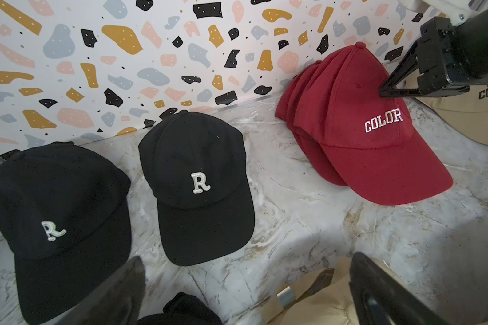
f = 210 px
Q: If one person said the red cap at x=379, y=154 is left of the black cap at x=57, y=189 and another said the black cap at x=57, y=189 is left of the red cap at x=379, y=154, which claim would be right, the second claim or the first claim?
A: the second claim
Q: If the image were wrongly displayed as its mirror image, which way would one look from the red cap at x=379, y=154 to find the black cap at x=57, y=189, left or right?
A: right
